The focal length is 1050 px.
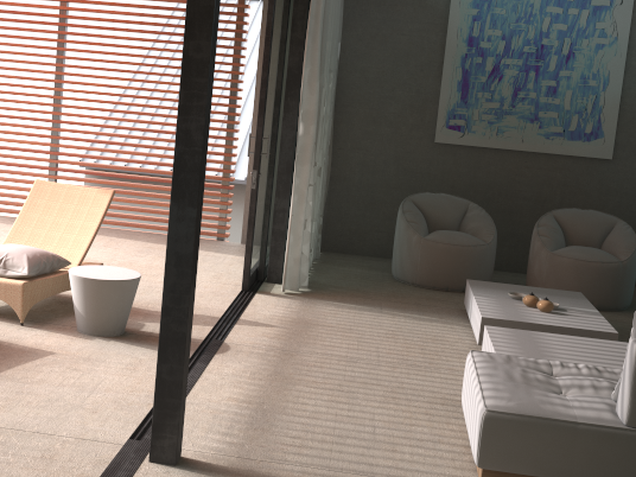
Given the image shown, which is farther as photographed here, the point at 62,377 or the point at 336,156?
the point at 336,156

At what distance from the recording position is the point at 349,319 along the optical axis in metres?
7.87

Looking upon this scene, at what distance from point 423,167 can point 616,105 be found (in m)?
1.95

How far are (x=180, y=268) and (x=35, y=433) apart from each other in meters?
1.13

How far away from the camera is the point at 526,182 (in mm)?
10678

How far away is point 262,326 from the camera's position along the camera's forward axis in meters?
7.35

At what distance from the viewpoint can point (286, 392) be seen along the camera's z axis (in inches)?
232

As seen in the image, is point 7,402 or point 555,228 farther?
point 555,228

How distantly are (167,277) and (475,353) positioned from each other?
6.18 ft

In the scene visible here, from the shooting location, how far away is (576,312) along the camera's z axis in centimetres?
777

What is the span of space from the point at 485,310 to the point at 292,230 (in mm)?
1825

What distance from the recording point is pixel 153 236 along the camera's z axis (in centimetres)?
1084

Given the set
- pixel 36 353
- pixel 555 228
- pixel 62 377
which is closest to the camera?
pixel 62 377

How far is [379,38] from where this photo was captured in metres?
10.6

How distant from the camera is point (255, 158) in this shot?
8.31 metres

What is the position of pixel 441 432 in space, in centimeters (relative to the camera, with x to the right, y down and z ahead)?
(63, 100, 550)

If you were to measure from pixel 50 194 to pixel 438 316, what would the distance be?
3.15 meters

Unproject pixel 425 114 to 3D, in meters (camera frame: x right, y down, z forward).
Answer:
(1.07, -1.25, 10.65)

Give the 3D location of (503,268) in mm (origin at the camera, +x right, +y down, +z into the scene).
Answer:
(1866, 303, 10820)

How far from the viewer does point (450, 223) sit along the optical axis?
32.3 feet

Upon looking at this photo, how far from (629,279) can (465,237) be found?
1422 mm

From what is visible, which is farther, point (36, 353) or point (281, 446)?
point (36, 353)

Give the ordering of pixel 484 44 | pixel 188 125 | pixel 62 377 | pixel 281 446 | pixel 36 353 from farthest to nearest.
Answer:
pixel 484 44, pixel 36 353, pixel 62 377, pixel 281 446, pixel 188 125
